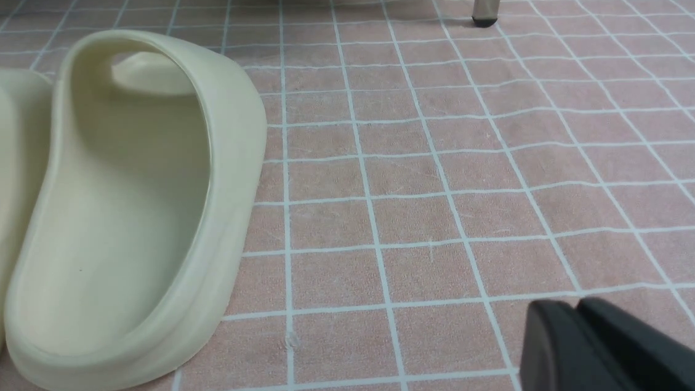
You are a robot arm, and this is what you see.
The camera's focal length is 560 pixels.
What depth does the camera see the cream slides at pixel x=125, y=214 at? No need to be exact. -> approx. 0.30 meters
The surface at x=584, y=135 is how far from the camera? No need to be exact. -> approx. 0.39 meters
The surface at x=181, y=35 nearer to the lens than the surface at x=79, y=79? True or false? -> false
